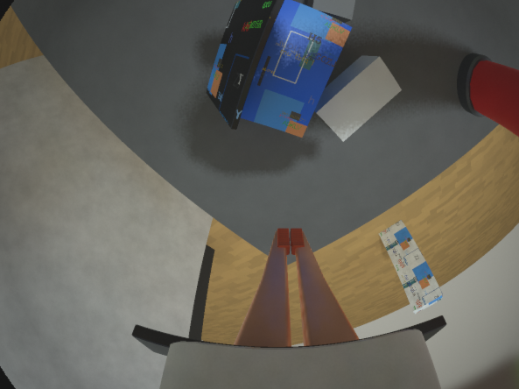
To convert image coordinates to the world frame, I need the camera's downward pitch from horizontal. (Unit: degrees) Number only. 53
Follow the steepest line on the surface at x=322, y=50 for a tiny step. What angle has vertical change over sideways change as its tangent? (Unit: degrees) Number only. 0
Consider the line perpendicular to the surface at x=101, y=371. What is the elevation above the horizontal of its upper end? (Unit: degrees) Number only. 0
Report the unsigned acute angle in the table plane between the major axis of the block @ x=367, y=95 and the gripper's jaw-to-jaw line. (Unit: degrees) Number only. 48
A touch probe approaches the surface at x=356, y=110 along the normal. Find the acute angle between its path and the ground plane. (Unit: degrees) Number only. 90
